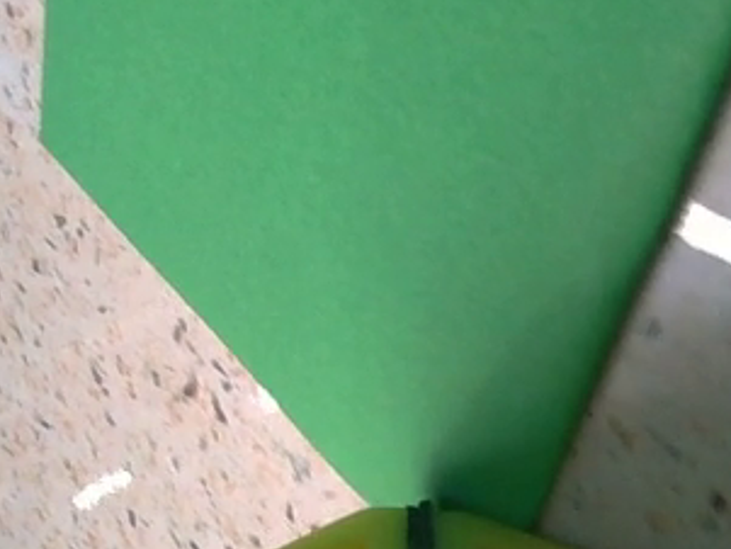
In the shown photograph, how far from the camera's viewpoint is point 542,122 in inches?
2.81

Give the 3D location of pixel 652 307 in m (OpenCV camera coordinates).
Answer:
(0.021, 0.002, 0.069)

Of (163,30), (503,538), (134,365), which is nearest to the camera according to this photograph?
(503,538)

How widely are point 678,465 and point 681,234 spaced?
0.060ft

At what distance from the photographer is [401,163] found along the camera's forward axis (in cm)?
8.6

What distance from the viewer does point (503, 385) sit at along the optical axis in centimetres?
8.3

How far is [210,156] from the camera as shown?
0.366 feet

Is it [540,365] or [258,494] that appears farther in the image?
[258,494]

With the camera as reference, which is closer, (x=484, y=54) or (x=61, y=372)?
(x=484, y=54)

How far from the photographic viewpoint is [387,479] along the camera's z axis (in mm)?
102

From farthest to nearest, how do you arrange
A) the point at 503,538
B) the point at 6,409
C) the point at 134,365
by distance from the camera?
1. the point at 6,409
2. the point at 134,365
3. the point at 503,538

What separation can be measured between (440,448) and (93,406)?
0.088 metres

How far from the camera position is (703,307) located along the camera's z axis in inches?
2.59

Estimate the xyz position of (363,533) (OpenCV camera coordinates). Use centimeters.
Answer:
(0.0, 2.3, 8.6)

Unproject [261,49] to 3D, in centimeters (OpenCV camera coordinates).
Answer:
(-1.1, -2.3, 9.8)

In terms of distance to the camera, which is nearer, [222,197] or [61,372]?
[222,197]

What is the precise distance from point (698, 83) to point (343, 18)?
0.037 m

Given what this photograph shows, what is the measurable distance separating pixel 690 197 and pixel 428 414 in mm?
38

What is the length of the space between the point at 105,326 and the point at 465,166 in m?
0.086

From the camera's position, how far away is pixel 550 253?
0.075 meters

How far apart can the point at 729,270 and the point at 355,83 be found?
0.129 ft

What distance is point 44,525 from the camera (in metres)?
0.203

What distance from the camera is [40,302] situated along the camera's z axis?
17.0cm
